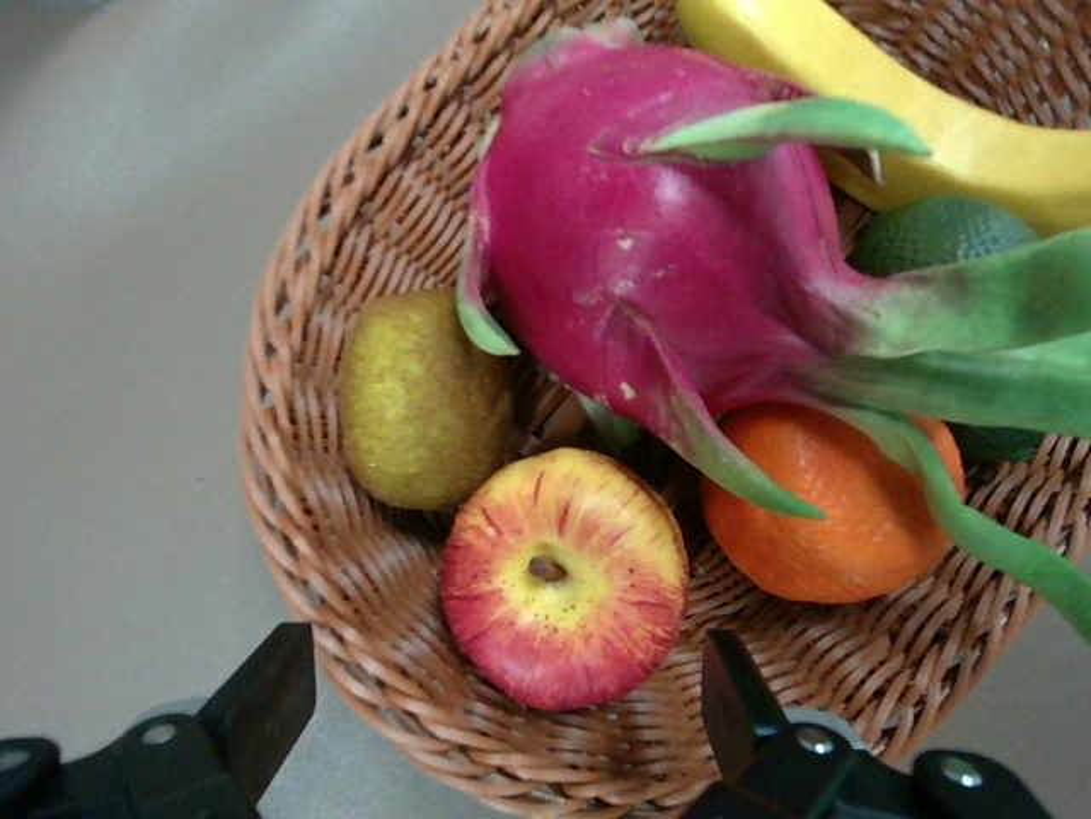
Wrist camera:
Prompt: Which would survive longer if the image were gradually cropped from the right: the orange fruit at column 877, row 541 or the brownish-green oval fruit at column 427, row 400?
Response: the brownish-green oval fruit

Prompt: With a horizontal ruler's zero at the left edge of the photo, which has the larger reading, the orange fruit at column 877, row 541 or the brownish-green oval fruit at column 427, row 400?
Response: the orange fruit

Prompt: In a Cartesian frame with y pointing up over the image, would subtracting the y of the orange fruit at column 877, row 541 from the y of the brownish-green oval fruit at column 427, row 400 give a negative or positive number?
Response: positive

